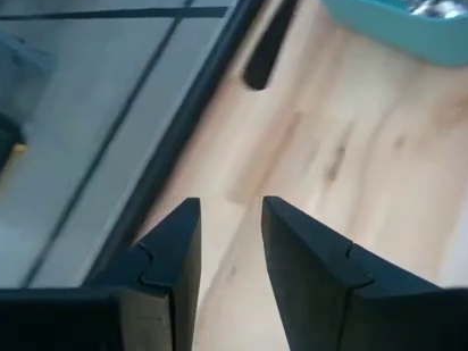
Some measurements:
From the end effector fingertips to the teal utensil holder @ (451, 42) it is 20cm.
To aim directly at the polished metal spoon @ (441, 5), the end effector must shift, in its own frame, up.
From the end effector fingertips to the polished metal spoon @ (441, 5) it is 24cm.
